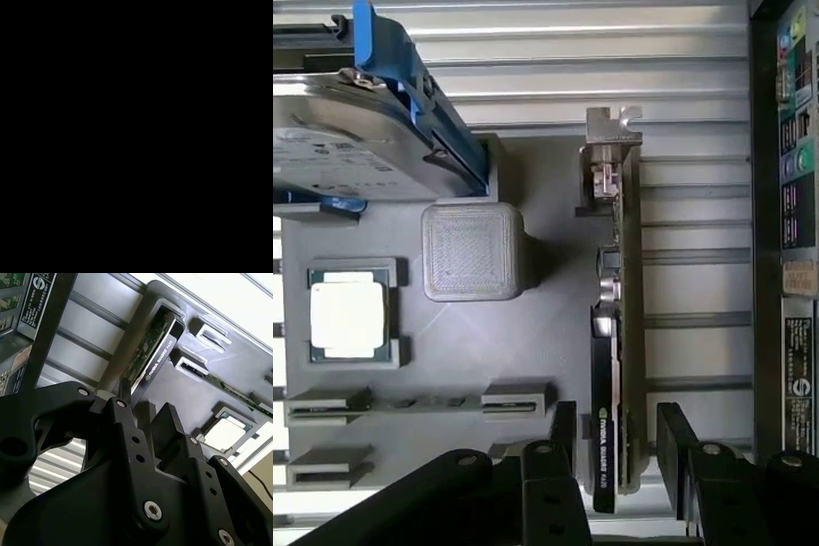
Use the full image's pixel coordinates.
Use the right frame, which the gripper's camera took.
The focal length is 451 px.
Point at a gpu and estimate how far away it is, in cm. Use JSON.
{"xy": [614, 343], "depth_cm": 19.5}
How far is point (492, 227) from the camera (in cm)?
13.1
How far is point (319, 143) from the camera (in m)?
0.162
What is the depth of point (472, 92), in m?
0.275
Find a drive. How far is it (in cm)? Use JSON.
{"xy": [337, 141], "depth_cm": 16.0}
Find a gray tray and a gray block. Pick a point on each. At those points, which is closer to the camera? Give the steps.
Gray tray: at (553, 343), depth ≈ 27.0 cm
Gray block: at (473, 252), depth ≈ 13.1 cm
Compare the depths: 13.1 < 27.0
Closer to the camera: gray block
